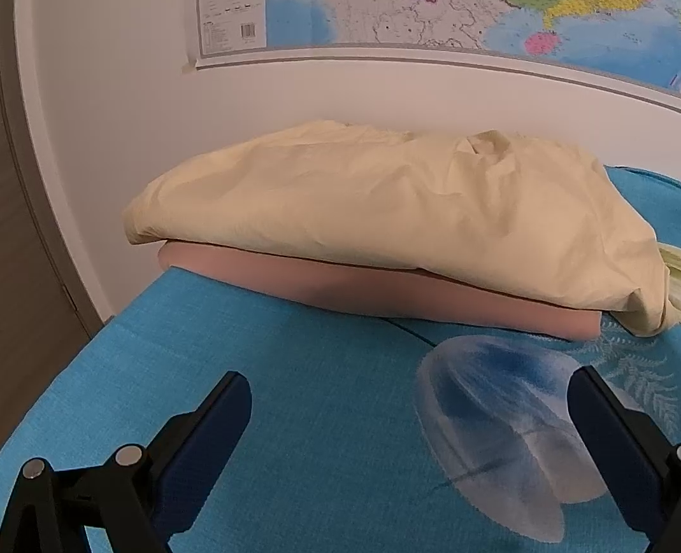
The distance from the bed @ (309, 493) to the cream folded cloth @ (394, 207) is 6.7 inches.
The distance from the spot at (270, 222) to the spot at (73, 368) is 7.2 inches.
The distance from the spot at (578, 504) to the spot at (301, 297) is 8.3 inches.
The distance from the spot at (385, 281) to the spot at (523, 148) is 6.1 inches.
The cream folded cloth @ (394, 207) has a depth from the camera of 9.5 inches.
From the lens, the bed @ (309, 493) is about 6.5 inches away.
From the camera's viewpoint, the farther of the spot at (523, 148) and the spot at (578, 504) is the spot at (523, 148).
